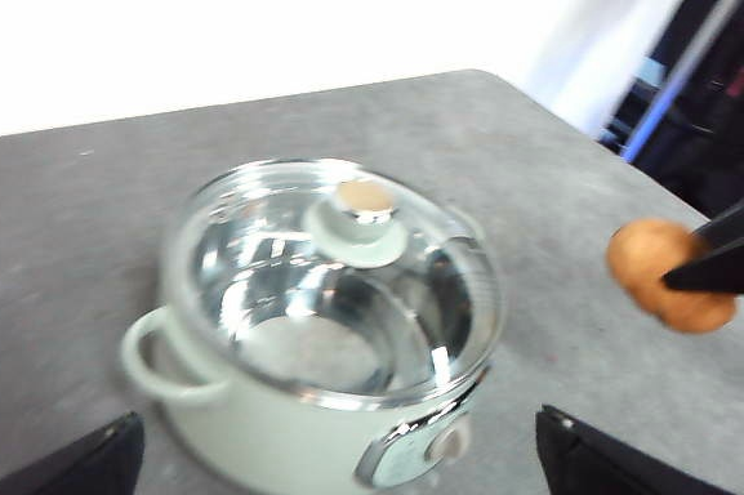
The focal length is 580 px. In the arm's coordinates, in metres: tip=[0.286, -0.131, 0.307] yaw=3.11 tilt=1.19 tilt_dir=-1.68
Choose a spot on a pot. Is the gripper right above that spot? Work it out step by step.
Pot: pixel (307, 387)
Spot straight below the gripper: below the picture
Gap right in the picture ~ 0.009 m
Gap up in the picture ~ 0.137 m
Picture right, in the arm's axes = (cos(yaw), sin(yaw)) = (cos(3.11), sin(3.11)) = (-1.000, 0.032)
Picture up, in the arm's axes = (-sin(yaw), cos(yaw)) = (-0.032, -1.000)
Move = gap right * picture right + gap up * picture up = 0.009 * (-1.000, 0.032) + 0.137 * (-0.032, -1.000) = (-0.013, -0.137) m
New position = tip + move = (0.286, -0.131) + (-0.013, -0.137) = (0.273, -0.268) m
Length of the move = sqrt((-0.013)**2 + (-0.137)**2) = 0.138 m
Lined up (within 0.02 m)? 0.138 >= 0.02, so no
